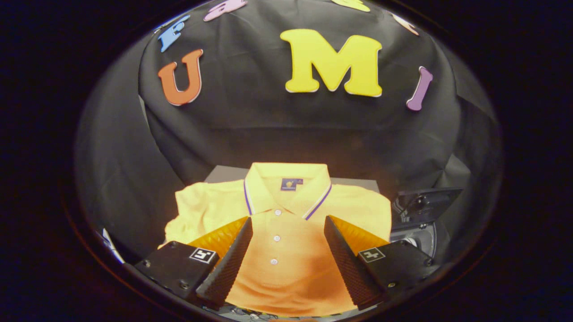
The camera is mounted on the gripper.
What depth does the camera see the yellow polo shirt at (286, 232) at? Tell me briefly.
The z-distance from the camera to the yellow polo shirt at (286, 232) is 0.197 metres.
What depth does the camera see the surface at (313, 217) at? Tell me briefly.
The z-distance from the camera to the surface at (313, 217) is 0.219 metres.
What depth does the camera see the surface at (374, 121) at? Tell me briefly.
The z-distance from the camera to the surface at (374, 121) is 0.534 metres.
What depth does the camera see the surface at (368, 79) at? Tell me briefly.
The z-distance from the camera to the surface at (368, 79) is 0.376 metres.
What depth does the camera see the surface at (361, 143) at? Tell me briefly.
The z-distance from the camera to the surface at (361, 143) is 0.630 metres.
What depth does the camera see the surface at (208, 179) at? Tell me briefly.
The z-distance from the camera to the surface at (208, 179) is 0.325 metres.
